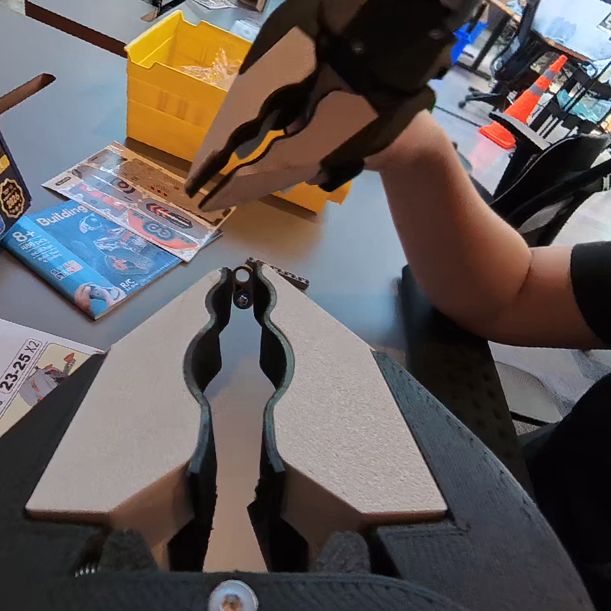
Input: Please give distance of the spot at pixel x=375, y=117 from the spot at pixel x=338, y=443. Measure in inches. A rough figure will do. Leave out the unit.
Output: 8
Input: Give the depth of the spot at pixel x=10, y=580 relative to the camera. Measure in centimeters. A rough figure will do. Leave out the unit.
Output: 5
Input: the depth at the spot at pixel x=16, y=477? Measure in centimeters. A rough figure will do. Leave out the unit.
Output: 6
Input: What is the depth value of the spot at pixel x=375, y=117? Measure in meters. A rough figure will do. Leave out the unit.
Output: 0.23
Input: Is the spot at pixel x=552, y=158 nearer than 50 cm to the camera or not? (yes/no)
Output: no
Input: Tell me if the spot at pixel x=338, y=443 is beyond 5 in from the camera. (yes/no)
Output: no
